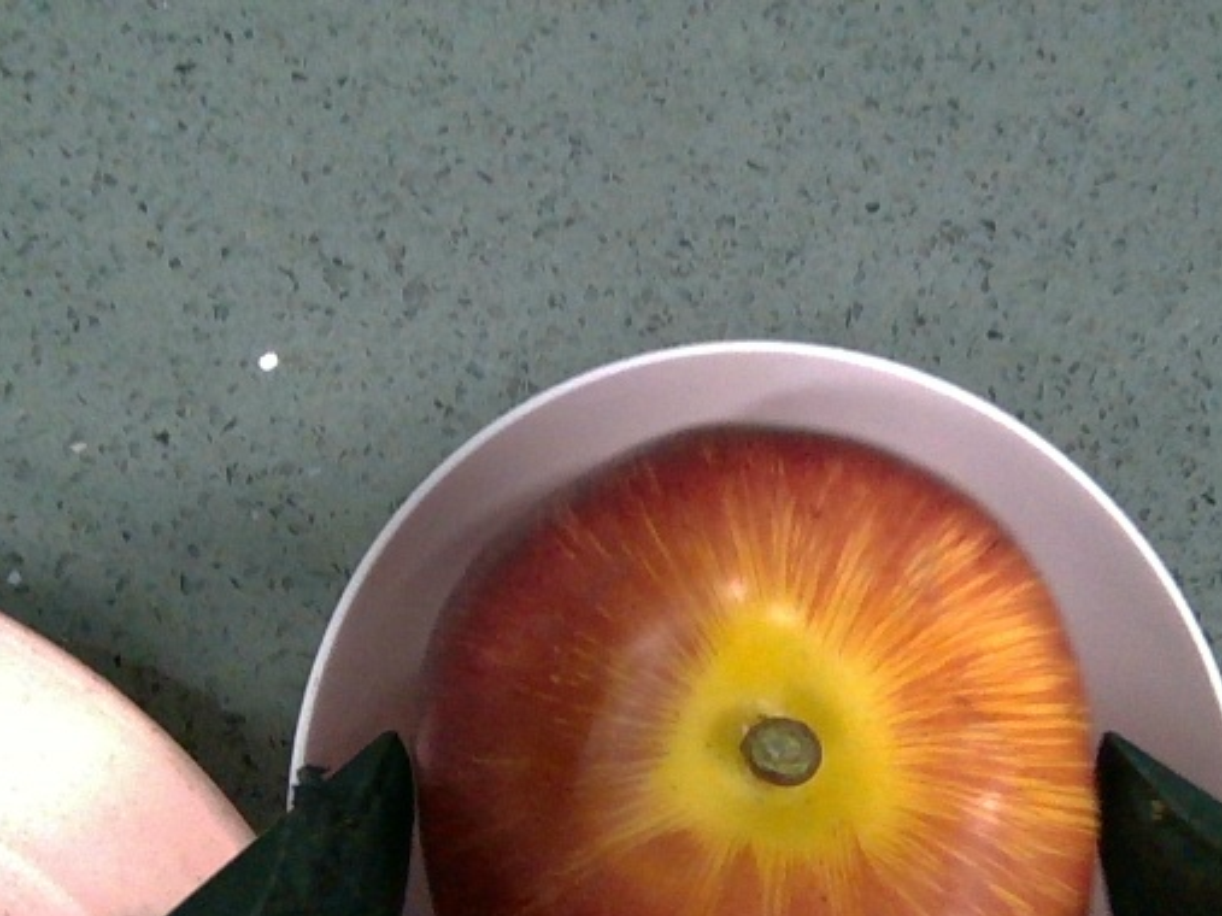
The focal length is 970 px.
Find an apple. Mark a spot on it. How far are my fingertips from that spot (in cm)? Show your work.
Where the fingertips would meet: at (746, 767), depth ≈ 10.2 cm
Apple: at (760, 772), depth ≈ 8.5 cm
Ahead = object depth − fingertip depth = 8.5 − 10.2 = -1.7 cm
Right of the fingertips ≈ 0.0 cm
Down from the fingertips ≈ -0.2 cm
Straight-line distance = √(ahead² + right² + down²) = √((-1.7)² + 0.0² + (-0.2)²) = 1.7 cm
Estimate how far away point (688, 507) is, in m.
0.092
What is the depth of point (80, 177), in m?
0.176
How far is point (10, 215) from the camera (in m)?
0.171
